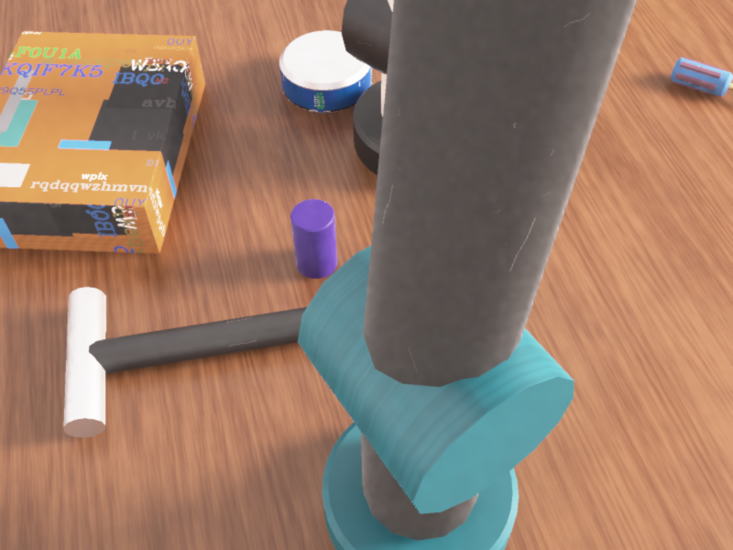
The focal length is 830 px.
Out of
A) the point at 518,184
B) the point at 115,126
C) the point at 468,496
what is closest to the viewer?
the point at 518,184

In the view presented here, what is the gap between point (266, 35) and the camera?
83.8 centimetres

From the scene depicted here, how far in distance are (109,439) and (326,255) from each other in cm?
20.3

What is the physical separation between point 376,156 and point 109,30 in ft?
1.134

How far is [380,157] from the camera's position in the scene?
0.944 ft

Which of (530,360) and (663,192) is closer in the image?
(530,360)

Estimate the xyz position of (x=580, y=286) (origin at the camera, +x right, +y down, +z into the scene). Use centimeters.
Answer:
(16.6, 0.9, 64.0)

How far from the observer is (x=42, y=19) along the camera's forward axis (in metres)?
0.858

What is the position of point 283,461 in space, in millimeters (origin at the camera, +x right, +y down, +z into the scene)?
(-56, 125, 553)

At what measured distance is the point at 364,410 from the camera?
372 mm

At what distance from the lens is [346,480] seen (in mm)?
508

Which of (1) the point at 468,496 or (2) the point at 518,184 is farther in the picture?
(1) the point at 468,496

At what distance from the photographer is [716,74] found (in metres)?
0.758

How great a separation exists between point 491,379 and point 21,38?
601mm

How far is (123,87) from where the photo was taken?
2.310ft

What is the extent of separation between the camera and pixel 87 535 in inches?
20.62

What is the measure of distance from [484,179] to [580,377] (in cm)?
36.9
